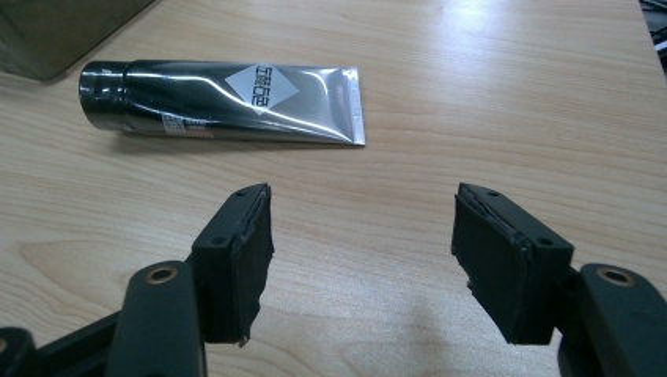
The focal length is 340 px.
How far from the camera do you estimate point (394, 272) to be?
14.2 cm

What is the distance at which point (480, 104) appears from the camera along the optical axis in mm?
197

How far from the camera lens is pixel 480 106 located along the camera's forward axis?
196 mm

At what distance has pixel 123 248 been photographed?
15.6 centimetres

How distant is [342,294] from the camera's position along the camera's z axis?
13.8cm

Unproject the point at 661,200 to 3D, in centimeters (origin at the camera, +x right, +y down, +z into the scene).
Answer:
(14.9, 0.6, 15.4)

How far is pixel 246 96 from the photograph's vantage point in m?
0.180

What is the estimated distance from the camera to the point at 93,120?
0.175 metres

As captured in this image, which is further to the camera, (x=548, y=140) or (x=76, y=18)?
(x=76, y=18)

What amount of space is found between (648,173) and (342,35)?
19.7cm

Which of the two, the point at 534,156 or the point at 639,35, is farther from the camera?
the point at 639,35

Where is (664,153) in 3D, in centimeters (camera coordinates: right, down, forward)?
(16.5, -1.7, 16.9)

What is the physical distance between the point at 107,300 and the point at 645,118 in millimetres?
279

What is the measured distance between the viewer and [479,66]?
21.7 centimetres

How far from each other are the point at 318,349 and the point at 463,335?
0.177 ft

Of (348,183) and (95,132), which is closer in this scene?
(348,183)

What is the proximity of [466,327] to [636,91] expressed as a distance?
17.8 cm

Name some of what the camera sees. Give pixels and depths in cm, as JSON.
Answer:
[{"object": "tube", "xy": [224, 101], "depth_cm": 17.8}]
